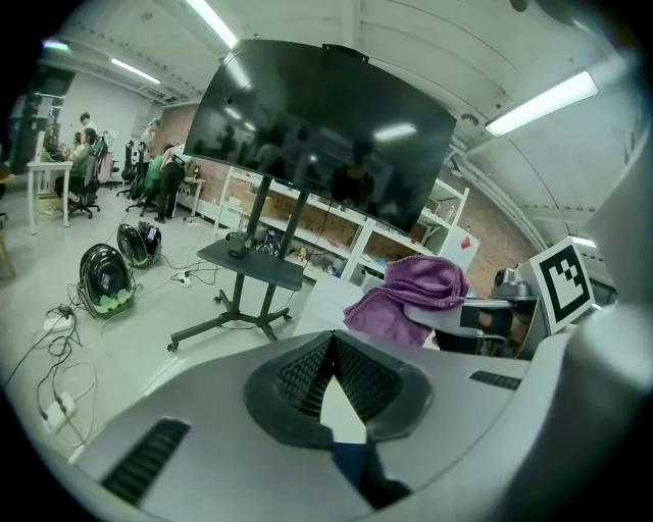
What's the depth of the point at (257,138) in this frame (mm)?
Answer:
Roughly 542 mm.
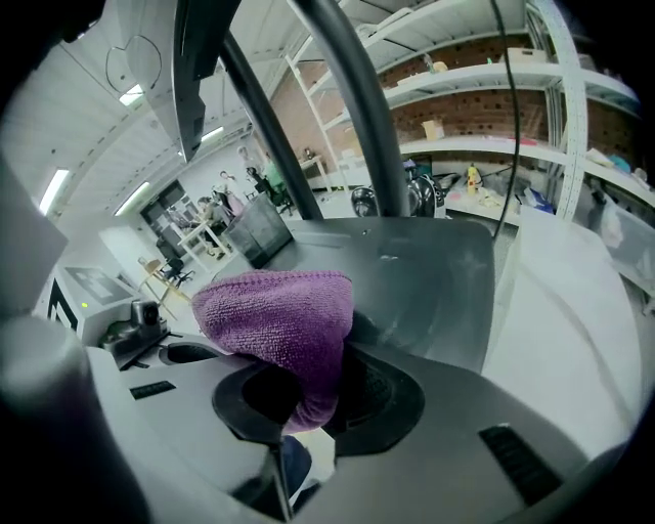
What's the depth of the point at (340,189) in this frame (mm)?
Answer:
Roughly 2958 mm.
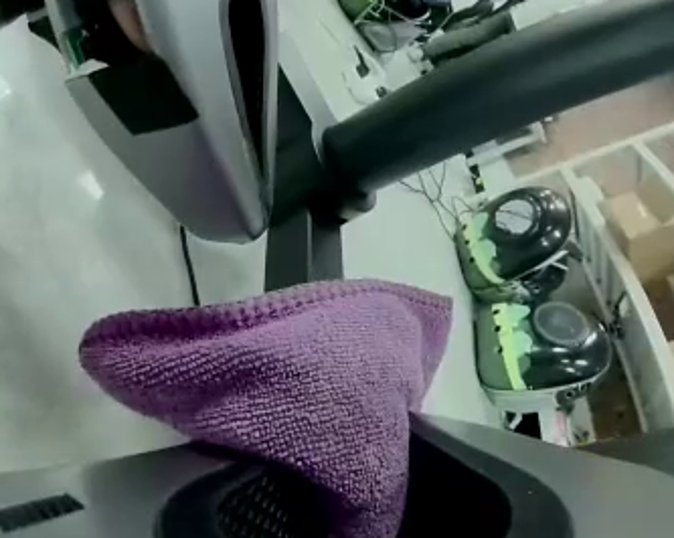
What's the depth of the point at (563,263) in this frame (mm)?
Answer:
Roughly 943 mm.
